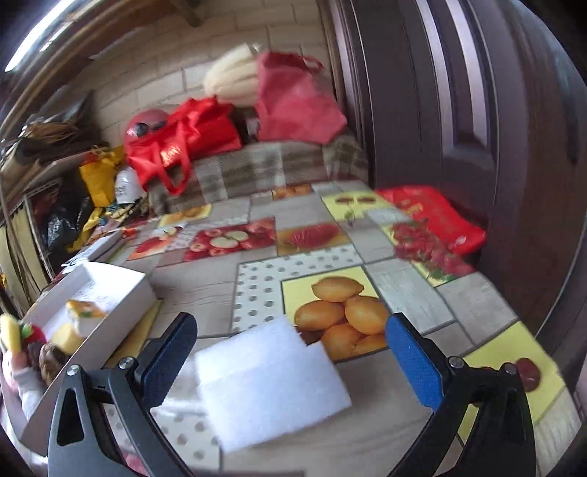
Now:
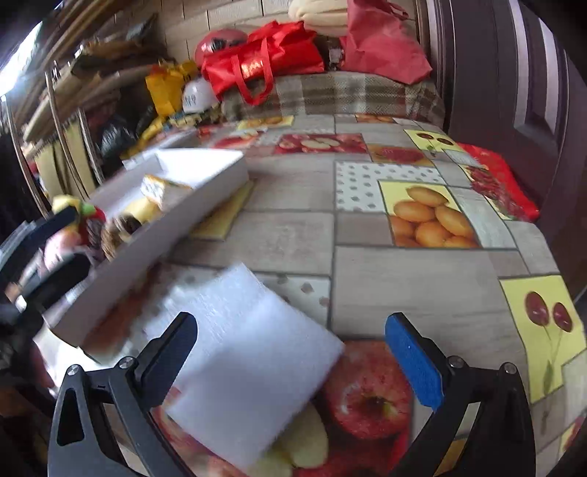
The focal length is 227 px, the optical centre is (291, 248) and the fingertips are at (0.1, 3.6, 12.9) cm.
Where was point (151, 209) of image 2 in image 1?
[74, 339]
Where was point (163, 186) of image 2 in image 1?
[79, 318]
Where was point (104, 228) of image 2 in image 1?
[40, 354]
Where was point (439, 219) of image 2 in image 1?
[349, 318]
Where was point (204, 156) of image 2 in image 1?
[113, 275]
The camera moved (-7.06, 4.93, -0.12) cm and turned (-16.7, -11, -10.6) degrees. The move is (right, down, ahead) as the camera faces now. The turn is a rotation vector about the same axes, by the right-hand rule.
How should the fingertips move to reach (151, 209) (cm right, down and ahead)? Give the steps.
Same point in image 1: (74, 339)
Lens distortion: too large to triangulate
Estimated depth ≈ 21.7 cm
Right of the camera ≈ -15.6 cm
Down from the camera ≈ -4.4 cm
From the fingertips = (right, down, depth) - fingertips = (-15.6, -4.4, 21.7) - (0.1, 3.6, 12.9) = (-15.7, -8.0, 8.8) cm
If I closed now, would that point be between the fingertips? no
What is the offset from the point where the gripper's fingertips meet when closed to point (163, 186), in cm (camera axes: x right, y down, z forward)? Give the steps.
Same point in image 1: (79, 318)
Lens distortion: too large to triangulate
Estimated depth ≈ 20.6 cm
Right of the camera ≈ -13.5 cm
Down from the camera ≈ -6.6 cm
From the fingertips = (right, down, depth) - fingertips = (-13.5, -6.6, 20.6) - (0.1, 3.6, 12.9) = (-13.6, -10.2, 7.7) cm
If I closed now, would that point be between the fingertips? no
